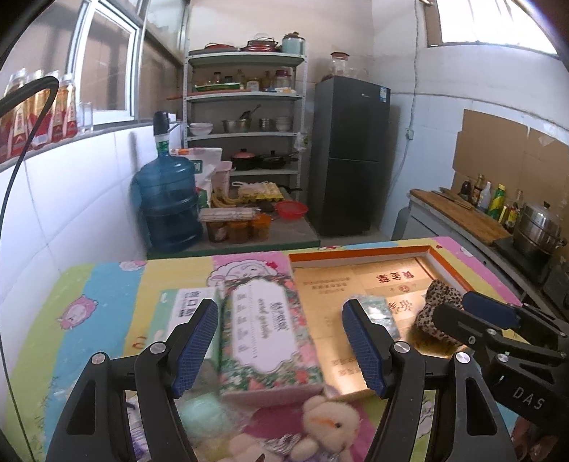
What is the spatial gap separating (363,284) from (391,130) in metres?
2.121

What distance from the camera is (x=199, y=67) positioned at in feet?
5.183

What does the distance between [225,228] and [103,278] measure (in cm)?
67.4

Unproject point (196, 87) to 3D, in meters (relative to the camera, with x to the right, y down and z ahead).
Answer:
(-0.705, -1.176, 1.437)

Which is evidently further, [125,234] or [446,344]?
[125,234]

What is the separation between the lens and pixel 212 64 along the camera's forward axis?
1563mm

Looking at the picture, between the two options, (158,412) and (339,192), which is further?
(339,192)

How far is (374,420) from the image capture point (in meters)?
0.144

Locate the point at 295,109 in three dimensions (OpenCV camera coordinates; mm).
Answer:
(107, -1188, 1954)

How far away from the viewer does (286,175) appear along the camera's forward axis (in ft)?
6.760

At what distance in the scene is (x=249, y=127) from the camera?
184.0 centimetres

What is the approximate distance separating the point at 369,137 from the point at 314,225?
1.018 meters

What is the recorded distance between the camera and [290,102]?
1.948 meters

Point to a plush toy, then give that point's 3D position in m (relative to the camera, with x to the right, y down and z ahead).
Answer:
(331, 424), at (0.037, 0.147, 0.121)

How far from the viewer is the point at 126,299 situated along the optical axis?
0.270m

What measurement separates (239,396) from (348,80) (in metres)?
1.969

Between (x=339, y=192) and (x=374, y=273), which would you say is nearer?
(x=374, y=273)

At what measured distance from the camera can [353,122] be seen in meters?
1.650
